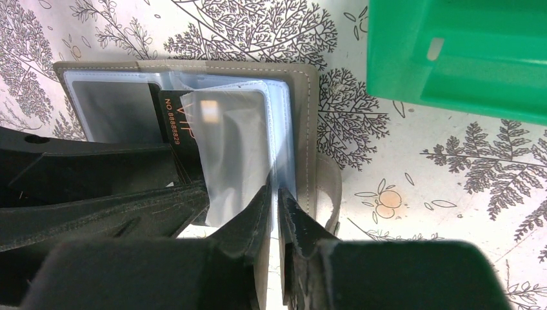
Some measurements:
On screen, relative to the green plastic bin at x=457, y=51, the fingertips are lower.
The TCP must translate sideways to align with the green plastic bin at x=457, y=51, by 0.04 m to the right.
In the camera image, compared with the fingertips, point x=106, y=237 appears lower.
